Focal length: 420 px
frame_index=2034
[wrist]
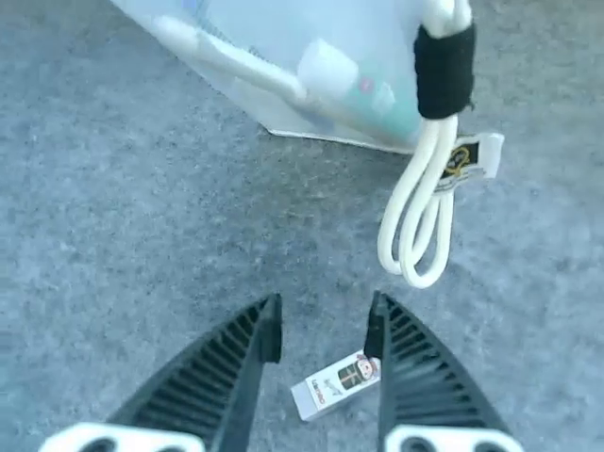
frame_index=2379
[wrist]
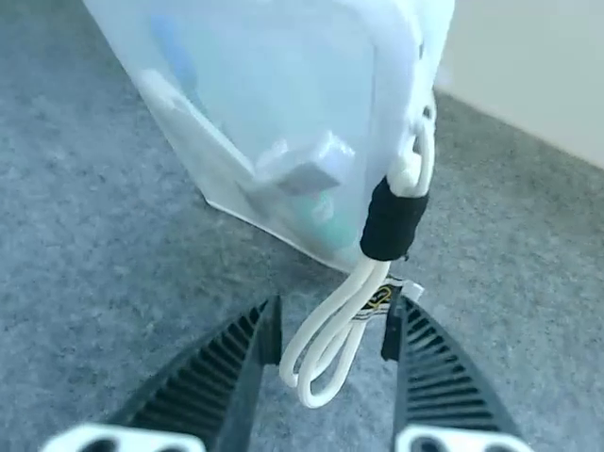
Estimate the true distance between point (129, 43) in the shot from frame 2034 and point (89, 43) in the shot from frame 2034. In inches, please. 1.8 in
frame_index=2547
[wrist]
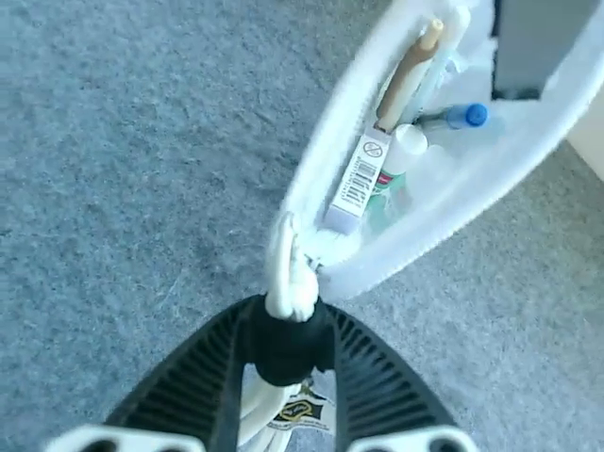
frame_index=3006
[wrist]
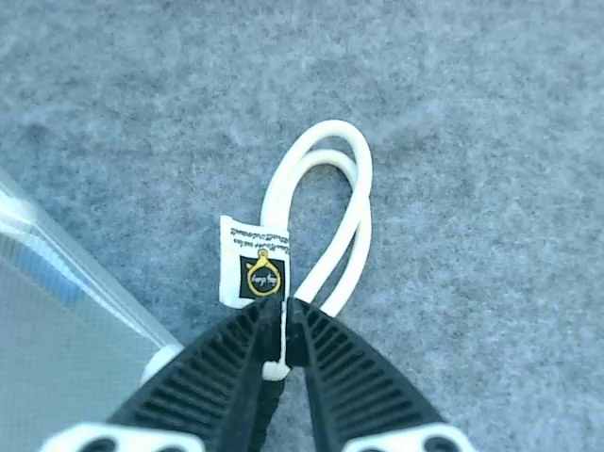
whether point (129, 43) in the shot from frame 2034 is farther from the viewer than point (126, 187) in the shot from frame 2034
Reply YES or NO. YES
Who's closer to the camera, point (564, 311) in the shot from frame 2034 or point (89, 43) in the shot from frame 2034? Point (564, 311) in the shot from frame 2034
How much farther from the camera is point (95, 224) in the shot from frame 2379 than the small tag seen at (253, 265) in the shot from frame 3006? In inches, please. 5.3 in
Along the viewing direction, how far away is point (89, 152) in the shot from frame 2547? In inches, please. 10.0 in
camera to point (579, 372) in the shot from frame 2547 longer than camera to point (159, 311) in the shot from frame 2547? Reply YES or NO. YES
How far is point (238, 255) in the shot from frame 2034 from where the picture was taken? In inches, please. 10.2 in
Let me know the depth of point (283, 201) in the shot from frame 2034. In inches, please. 10.6 in
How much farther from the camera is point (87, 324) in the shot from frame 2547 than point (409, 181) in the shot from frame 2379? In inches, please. 3.4 in
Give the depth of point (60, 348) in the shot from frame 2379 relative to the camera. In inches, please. 8.7 in
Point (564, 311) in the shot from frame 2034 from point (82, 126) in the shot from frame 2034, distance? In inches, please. 14.1 in
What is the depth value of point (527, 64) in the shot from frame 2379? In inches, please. 14.9 in
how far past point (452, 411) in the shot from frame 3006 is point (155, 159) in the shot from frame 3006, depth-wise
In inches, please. 1.0 in
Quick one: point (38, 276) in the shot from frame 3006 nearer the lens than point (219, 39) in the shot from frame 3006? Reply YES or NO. YES
